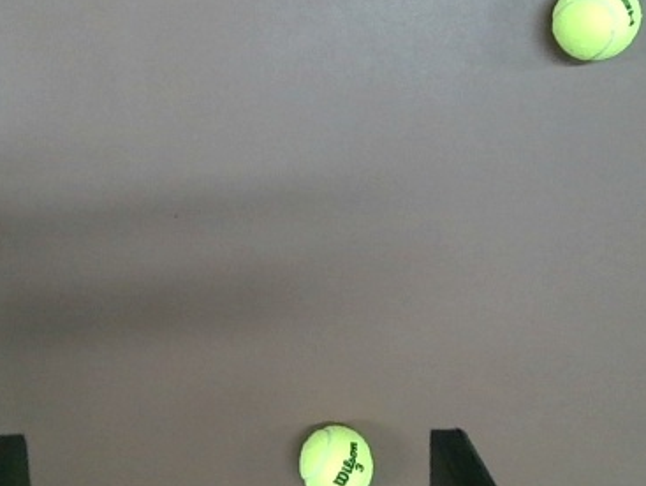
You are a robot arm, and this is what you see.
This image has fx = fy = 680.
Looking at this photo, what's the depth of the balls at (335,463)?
Roughly 63.6 centimetres.
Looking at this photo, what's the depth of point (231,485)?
Roughly 70.3 centimetres.
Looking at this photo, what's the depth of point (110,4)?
Roughly 59.3 centimetres.
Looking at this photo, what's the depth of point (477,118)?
Roughly 61.7 centimetres.
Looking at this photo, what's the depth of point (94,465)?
Roughly 69.9 centimetres.
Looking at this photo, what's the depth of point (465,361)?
Roughly 67.1 centimetres.
